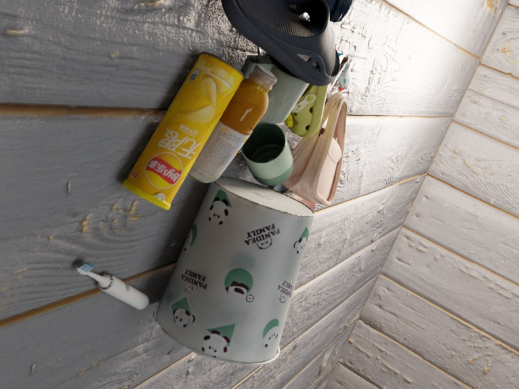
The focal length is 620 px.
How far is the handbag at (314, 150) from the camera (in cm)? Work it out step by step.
Edges: (339, 92), (310, 207)
Real size across the view ≈ 24.8 cm
Size in the image = √((339 − 310)² + (207 − 92)²) = 119 px
Depth = focal length × real size / size in the image = 620 × 24.8 / 119 = 129.2 cm
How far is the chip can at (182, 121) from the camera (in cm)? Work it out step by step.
Edges: (226, 62), (143, 199)
Real size across the view ≈ 21.9 cm
Size in the image = √((226 − 143)² + (199 − 62)²) = 160 px
Depth = focal length × real size / size in the image = 620 × 21.9 / 160 = 84.9 cm
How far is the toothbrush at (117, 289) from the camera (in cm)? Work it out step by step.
Edges: (76, 266), (148, 305)
Real size across the view ≈ 12.0 cm
Size in the image = √((148 − 76)² + (305 − 266)²) = 82 px
Depth = focal length × real size / size in the image = 620 × 12.0 / 82 = 90.7 cm
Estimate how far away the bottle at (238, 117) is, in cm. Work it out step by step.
Edges: (269, 70), (202, 182)
Real size across the view ≈ 19.1 cm
Size in the image = √((269 − 202)² + (182 − 70)²) = 131 px
Depth = focal length × real size / size in the image = 620 × 19.1 / 131 = 90.4 cm
